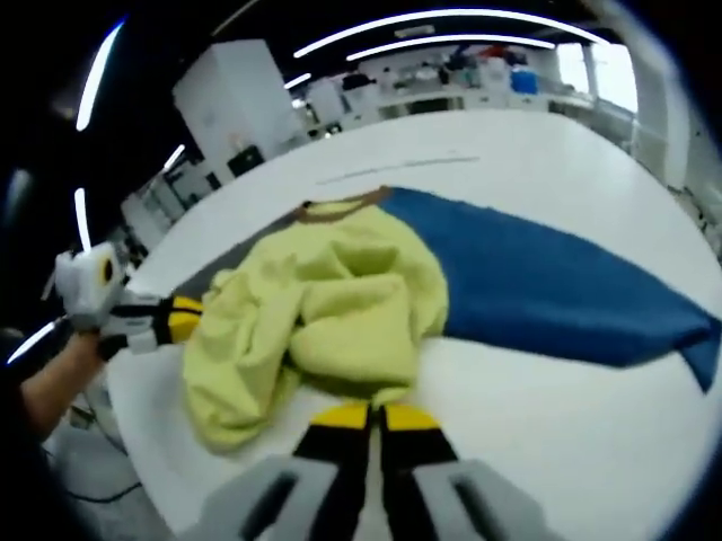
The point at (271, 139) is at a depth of two hundred fifteen centimetres.
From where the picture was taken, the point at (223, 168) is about two hundred thirty centimetres away.
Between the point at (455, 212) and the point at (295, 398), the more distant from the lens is the point at (455, 212).
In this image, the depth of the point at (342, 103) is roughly one hundred seventy-five centimetres.
